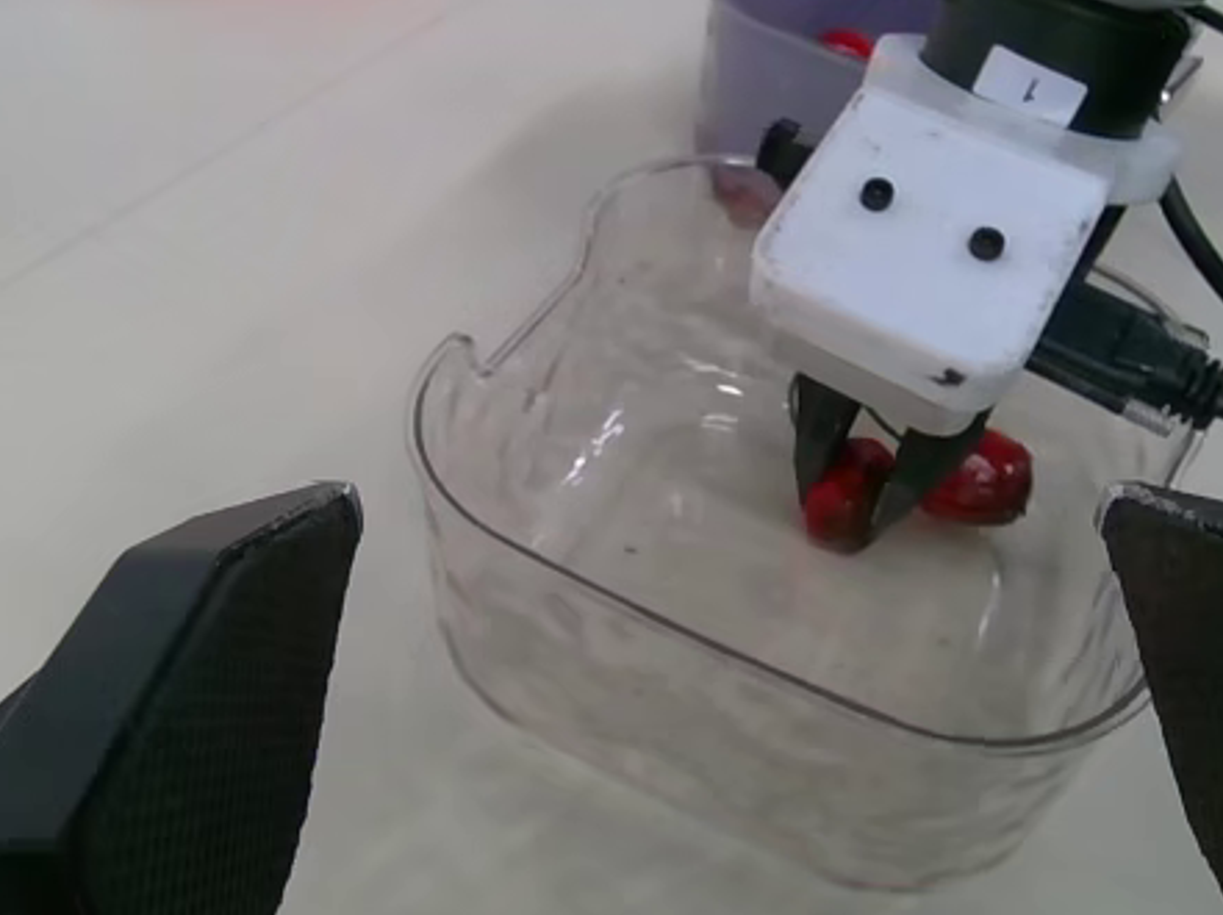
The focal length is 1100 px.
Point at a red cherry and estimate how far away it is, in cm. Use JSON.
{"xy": [991, 486], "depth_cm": 28.2}
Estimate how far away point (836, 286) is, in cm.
16.8
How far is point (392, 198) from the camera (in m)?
0.390
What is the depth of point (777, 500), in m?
0.297
